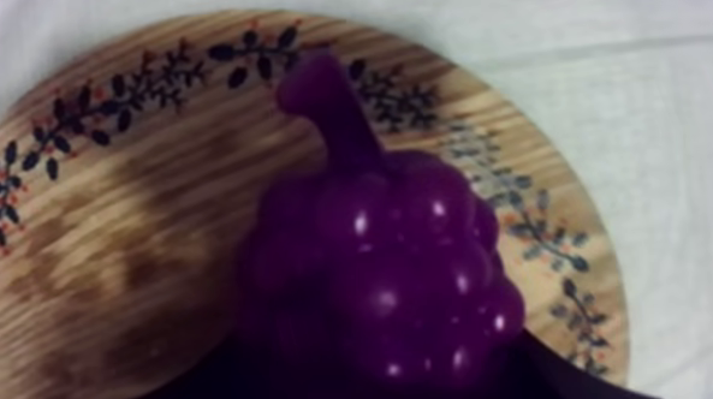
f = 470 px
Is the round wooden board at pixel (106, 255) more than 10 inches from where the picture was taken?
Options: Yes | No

No

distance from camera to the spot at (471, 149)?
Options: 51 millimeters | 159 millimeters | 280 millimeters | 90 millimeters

159 millimeters

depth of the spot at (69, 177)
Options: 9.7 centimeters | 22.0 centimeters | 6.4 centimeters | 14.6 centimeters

14.6 centimeters

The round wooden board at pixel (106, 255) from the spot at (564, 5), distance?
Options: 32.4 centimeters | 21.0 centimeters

21.0 centimeters

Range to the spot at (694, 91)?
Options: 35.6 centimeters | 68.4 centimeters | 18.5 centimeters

18.5 centimeters

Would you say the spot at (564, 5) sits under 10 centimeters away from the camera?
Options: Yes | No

No

